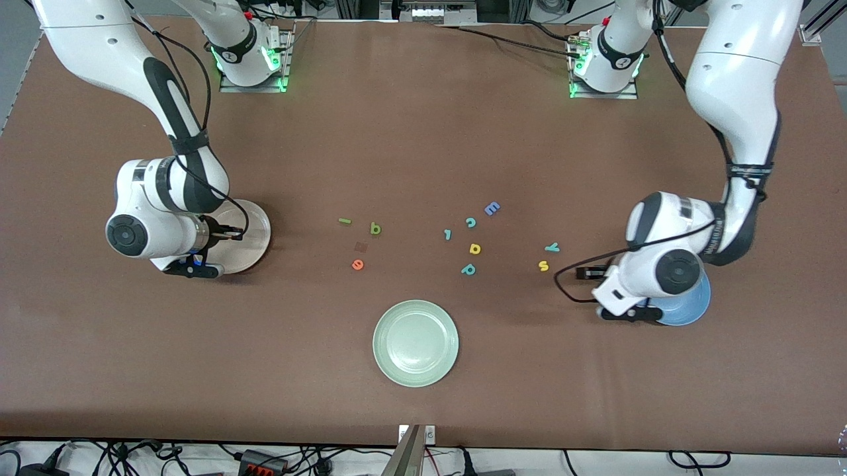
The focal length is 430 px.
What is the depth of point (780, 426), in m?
0.97
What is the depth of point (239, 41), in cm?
113.8
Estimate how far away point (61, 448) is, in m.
0.97
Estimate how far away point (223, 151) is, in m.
1.20
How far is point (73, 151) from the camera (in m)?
1.20
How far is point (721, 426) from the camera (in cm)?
97.1
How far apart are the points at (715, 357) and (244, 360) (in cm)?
111.2
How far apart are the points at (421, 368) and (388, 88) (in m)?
0.79
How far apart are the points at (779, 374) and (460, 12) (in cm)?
202.6
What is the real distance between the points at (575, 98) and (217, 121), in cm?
103.4
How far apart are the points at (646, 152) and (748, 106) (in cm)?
59.8
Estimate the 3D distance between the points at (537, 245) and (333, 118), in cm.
67.2
